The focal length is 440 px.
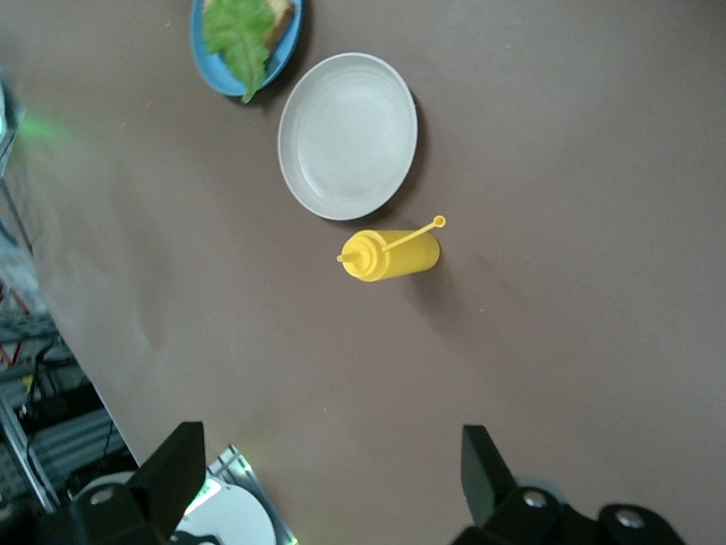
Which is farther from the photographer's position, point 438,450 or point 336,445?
point 336,445

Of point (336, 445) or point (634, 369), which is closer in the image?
point (634, 369)

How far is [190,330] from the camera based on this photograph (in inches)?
29.08

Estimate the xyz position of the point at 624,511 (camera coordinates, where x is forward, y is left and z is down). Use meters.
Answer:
(0.097, -0.058, 0.053)

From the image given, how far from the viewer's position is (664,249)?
1.340 ft

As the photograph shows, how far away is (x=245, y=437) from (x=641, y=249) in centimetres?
60.9

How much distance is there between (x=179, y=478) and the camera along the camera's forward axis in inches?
5.10

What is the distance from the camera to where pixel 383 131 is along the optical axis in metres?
0.529

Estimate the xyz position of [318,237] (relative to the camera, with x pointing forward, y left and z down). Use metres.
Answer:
(0.597, 0.065, -0.050)

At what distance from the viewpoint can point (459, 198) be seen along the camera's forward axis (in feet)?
1.631

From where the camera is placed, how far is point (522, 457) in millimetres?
489

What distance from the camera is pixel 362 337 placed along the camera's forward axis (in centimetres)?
57.7

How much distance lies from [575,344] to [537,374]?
0.170 ft

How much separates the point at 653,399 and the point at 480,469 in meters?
0.398

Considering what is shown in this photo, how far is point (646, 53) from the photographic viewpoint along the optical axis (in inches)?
15.78

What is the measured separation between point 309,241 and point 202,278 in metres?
0.223

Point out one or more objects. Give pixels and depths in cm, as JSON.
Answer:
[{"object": "blue plate", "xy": [216, 63], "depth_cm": 63.0}]
